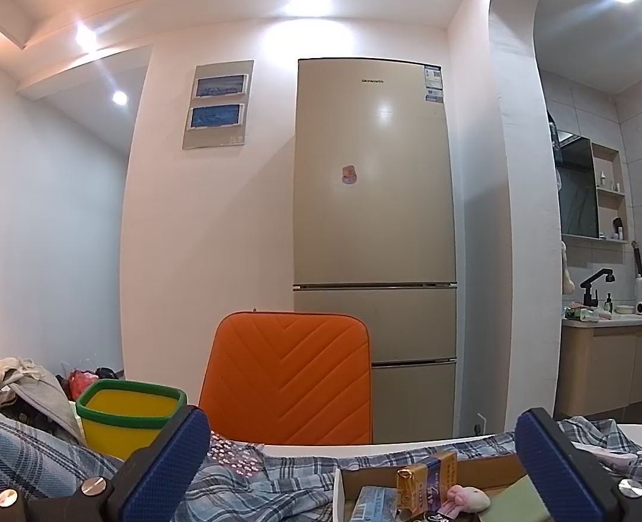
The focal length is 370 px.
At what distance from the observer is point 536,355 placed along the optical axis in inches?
45.72

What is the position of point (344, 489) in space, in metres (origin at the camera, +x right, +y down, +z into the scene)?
(0.020, 0.233, 0.321)

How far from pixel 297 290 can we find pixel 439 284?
447 mm

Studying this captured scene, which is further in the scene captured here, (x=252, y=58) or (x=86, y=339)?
(x=86, y=339)

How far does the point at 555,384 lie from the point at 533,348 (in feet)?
0.643

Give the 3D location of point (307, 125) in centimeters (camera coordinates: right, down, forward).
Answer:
(-5.3, -45.1, 115.3)

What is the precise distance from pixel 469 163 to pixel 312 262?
0.979 m

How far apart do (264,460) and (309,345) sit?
0.989 ft

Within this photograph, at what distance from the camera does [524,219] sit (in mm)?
1207

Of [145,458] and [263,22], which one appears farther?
[263,22]

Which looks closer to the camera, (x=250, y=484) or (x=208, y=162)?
(x=250, y=484)

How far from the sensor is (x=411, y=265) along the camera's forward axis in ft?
3.663

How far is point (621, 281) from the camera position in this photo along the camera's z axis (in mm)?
1599

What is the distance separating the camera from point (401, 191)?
1.136 meters

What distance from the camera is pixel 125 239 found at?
1.648 m

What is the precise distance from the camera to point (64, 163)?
8.234ft

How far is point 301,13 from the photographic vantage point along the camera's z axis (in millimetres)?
1708

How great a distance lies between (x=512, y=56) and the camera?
1258mm

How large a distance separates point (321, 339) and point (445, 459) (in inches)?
15.96

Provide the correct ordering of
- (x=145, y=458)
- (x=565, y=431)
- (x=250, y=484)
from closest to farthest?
(x=145, y=458), (x=250, y=484), (x=565, y=431)

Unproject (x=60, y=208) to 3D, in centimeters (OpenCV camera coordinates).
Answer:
(-223.5, -51.1, 250.5)

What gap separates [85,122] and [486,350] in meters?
3.473

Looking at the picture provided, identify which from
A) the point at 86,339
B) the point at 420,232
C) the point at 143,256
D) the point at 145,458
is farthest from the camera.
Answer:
the point at 86,339
